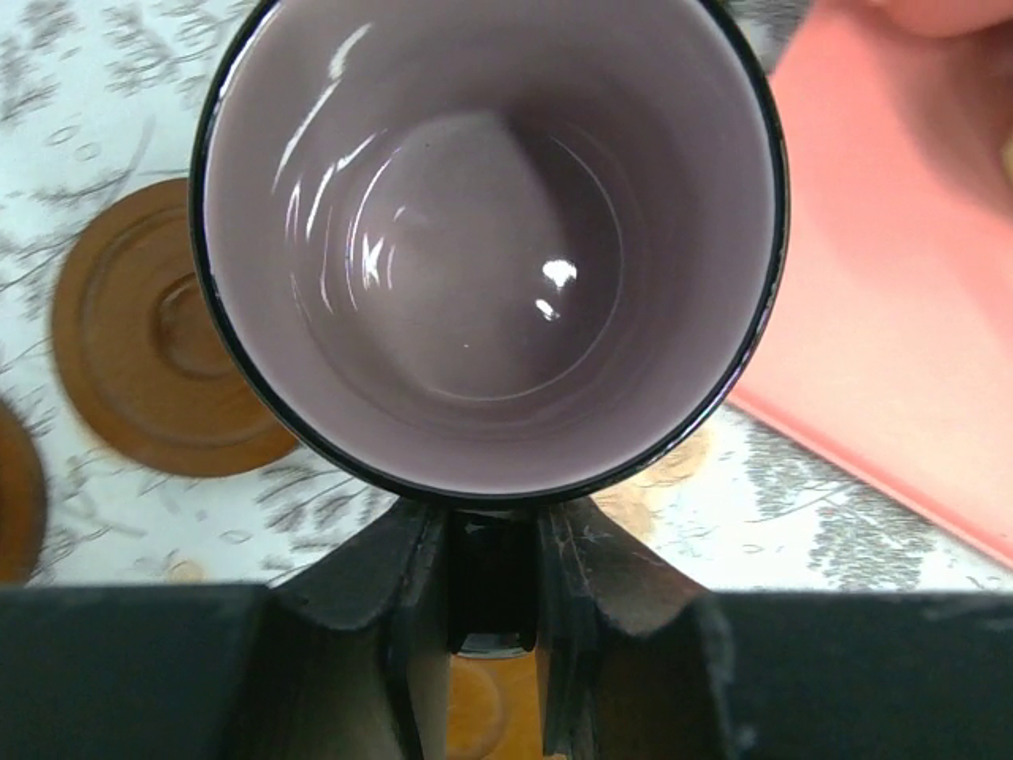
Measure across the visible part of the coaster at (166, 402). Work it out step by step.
Physical span: about 10.2 cm
Edges: (97, 217), (205, 475)
Span in the image = sqrt((205 - 97)^2 + (475 - 217)^2) = 280 px
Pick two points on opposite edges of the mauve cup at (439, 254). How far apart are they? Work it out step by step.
Physical span: about 8.7 cm
Edges: (197, 254), (782, 254)
Span in the image = 782 - 197 = 585 px
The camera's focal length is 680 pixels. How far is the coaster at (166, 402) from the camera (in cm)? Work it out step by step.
Depth = focal length * physical span / span in the image = 680 * 10.2 / 280 = 24.8 cm
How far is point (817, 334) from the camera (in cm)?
26.5
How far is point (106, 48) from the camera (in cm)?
25.4
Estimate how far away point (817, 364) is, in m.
0.264
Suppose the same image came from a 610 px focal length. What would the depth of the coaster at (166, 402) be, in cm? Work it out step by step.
Depth = focal length * physical span / span in the image = 610 * 10.2 / 280 = 22.2 cm
